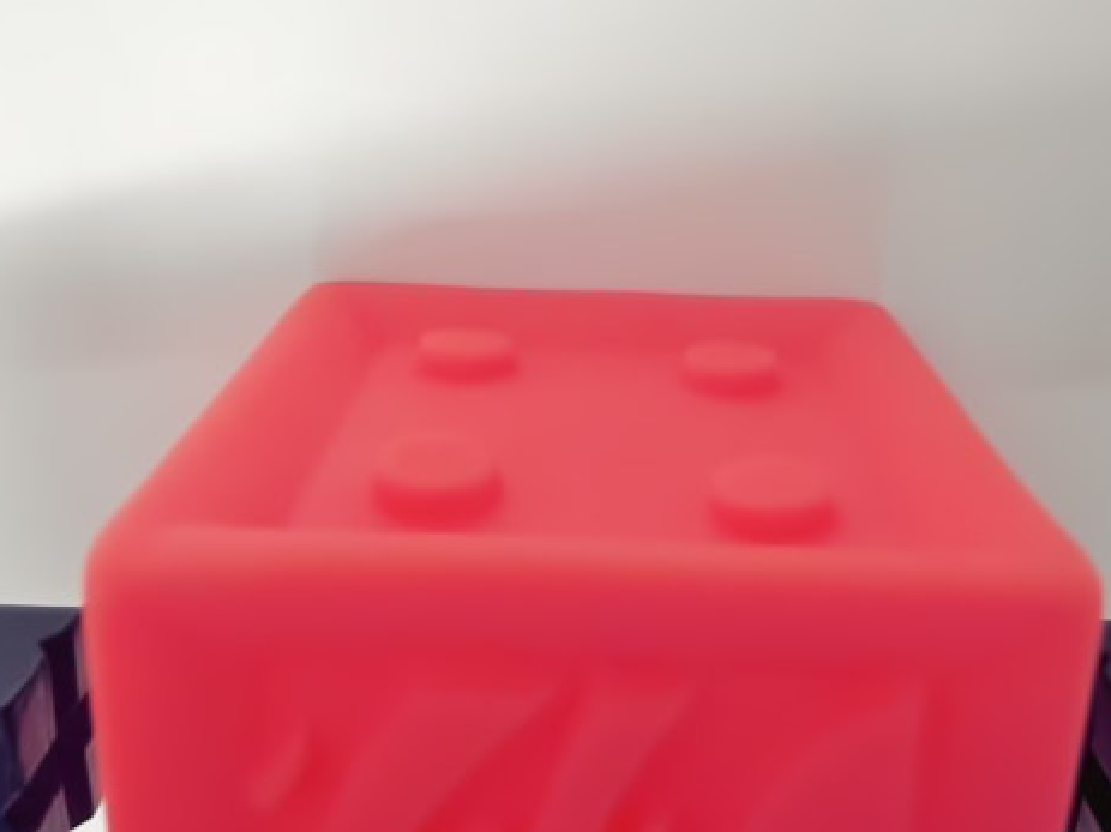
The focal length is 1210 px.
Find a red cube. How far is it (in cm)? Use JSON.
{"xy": [514, 595], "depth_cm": 6.7}
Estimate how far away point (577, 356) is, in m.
0.10
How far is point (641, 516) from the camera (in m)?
0.07
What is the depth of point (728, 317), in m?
0.11
